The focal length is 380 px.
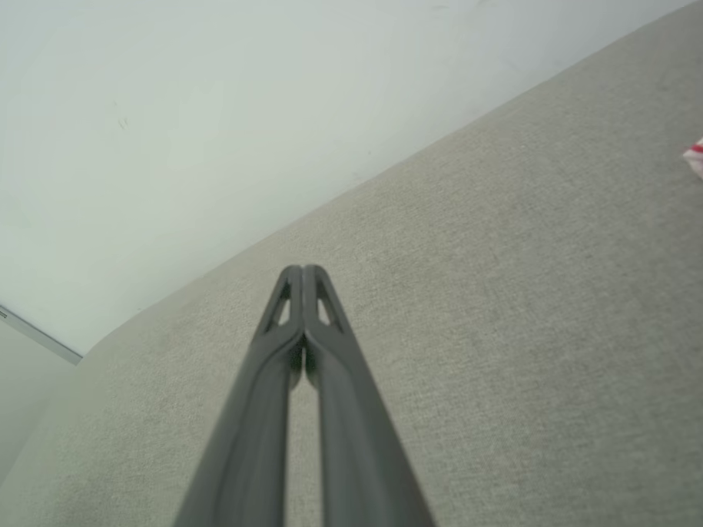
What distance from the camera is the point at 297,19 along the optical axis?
0.511 m

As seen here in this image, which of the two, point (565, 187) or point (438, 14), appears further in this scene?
point (438, 14)

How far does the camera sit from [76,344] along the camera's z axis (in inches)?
39.12

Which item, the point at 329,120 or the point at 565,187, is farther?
the point at 329,120

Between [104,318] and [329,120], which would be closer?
[329,120]

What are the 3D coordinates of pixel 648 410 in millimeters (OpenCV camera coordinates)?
(127, 63, 174)

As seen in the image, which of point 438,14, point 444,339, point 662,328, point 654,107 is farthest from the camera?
point 438,14

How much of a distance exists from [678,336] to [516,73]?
0.490 m

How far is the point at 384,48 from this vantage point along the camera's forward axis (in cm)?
53.6

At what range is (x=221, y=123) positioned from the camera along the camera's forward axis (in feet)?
1.964

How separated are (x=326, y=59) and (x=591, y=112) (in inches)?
14.31

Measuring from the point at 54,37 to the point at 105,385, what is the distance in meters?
0.542

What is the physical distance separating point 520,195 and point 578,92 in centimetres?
14.4

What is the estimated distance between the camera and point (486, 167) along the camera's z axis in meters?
0.349

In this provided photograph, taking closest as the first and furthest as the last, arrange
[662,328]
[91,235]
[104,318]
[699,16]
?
1. [662,328]
2. [699,16]
3. [91,235]
4. [104,318]

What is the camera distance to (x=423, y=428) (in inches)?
8.50

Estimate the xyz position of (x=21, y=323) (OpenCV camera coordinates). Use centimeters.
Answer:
(-92.7, 17.0, 93.0)

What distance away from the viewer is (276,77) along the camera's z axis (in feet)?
1.827

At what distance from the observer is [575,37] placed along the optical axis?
20.84 inches

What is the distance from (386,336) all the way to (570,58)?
515mm

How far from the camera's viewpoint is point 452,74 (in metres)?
0.558

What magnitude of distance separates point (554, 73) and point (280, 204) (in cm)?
46.9

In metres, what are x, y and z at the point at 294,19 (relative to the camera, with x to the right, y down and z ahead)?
(-0.079, -0.344, 0.511)
